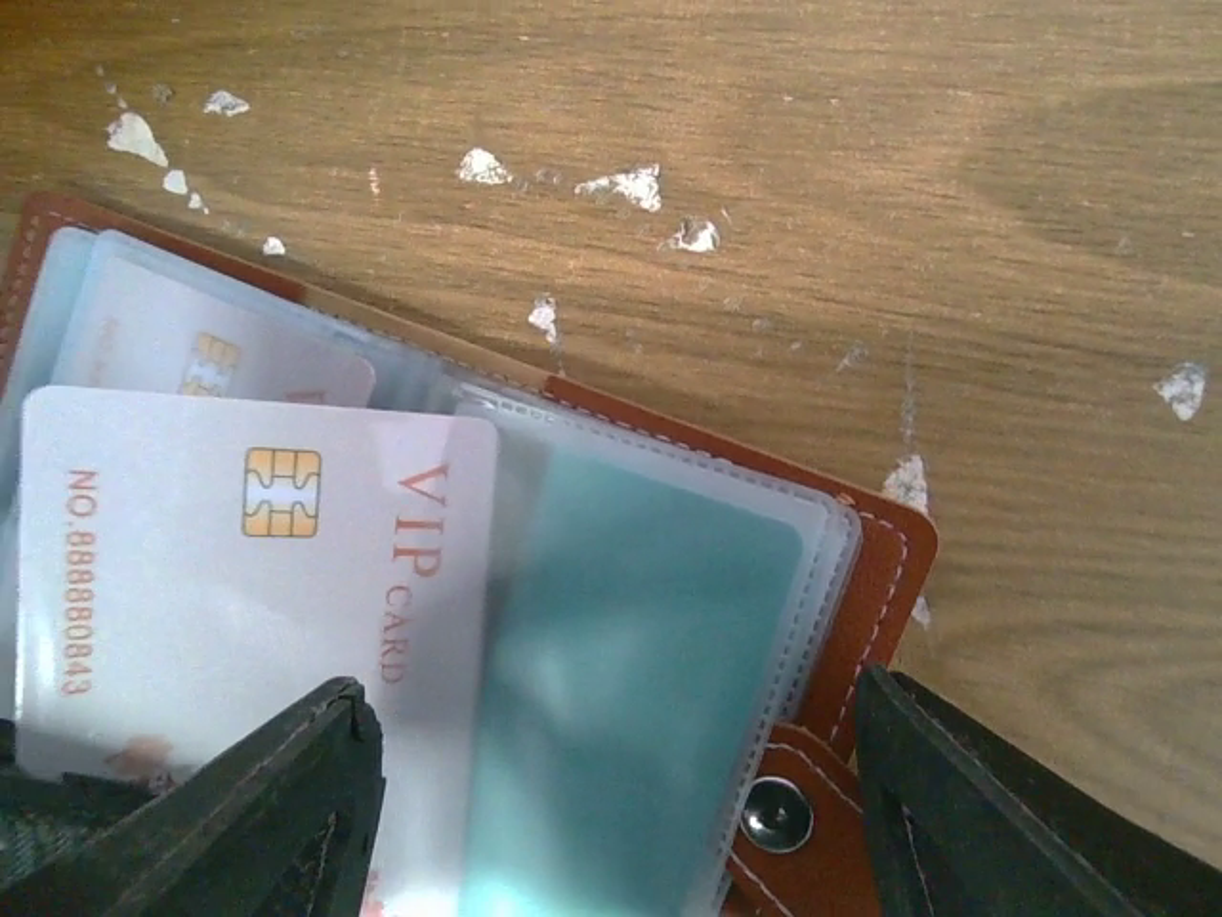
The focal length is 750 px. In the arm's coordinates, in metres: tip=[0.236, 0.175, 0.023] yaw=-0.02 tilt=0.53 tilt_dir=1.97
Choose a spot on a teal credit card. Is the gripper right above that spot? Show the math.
Teal credit card: pixel (642, 593)
Going straight down, the gripper lands at: (617, 718)
Gap right in the picture ≈ 0.004 m
Gap up in the picture ≈ 0.016 m
Picture right, in the arm's axes = (cos(yaw), sin(yaw)) = (cos(-0.02), sin(-0.02)) = (1.000, -0.020)
Picture up, in the arm's axes = (-sin(yaw), cos(yaw)) = (0.020, 1.000)
Move = gap right · picture right + gap up · picture up = 0.004 · (1.000, -0.020) + 0.016 · (0.020, 1.000) = (0.004, 0.016) m
Goal = tip + move = (0.236, 0.175) + (0.004, 0.016) = (0.240, 0.191) m
Length of the move = √(0.004² + 0.016²) = 0.016 m
Lined up (within 0.02 m)? 0.016 < 0.02, so yes
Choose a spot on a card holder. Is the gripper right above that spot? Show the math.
Card holder: pixel (808, 749)
Going straight down, the gripper lands at: (617, 718)
Gap right in the picture ≈ 0.023 m
Gap up in the picture ≈ -0.004 m
Picture right, in the arm's axes = (cos(yaw), sin(yaw)) = (cos(-0.02), sin(-0.02)) = (1.000, -0.020)
Picture up, in the arm's axes = (-sin(yaw), cos(yaw)) = (0.020, 1.000)
Move = gap right · picture right + gap up · picture up = 0.023 · (1.000, -0.020) + (-0.004) · (0.020, 1.000) = (0.023, -0.004) m
Goal = tip + move = (0.236, 0.175) + (0.023, -0.004) = (0.259, 0.171) m
Length of the move = √(0.023² + (-0.004)²) = 0.023 m
Lined up (within 0.02 m)? 0.023 ≥ 0.02, so no
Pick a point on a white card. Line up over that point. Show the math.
White card: pixel (226, 554)
Going straight down, the gripper lands at: (617, 718)
Gap right in the picture ≈ -0.046 m
Gap up in the picture ≈ 0.022 m
Picture right, in the arm's axes = (cos(yaw), sin(yaw)) = (cos(-0.02), sin(-0.02)) = (1.000, -0.020)
Picture up, in the arm's axes = (-sin(yaw), cos(yaw)) = (0.020, 1.000)
Move = gap right · picture right + gap up · picture up = -0.046 · (1.000, -0.020) + 0.022 · (0.020, 1.000) = (-0.046, 0.023) m
Goal = tip + move = (0.236, 0.175) + (-0.046, 0.023) = (0.190, 0.198) m
Length of the move = √((-0.046)² + 0.023²) = 0.051 m
Lined up already (within 0.02 m)? 0.051 ≥ 0.02, so no
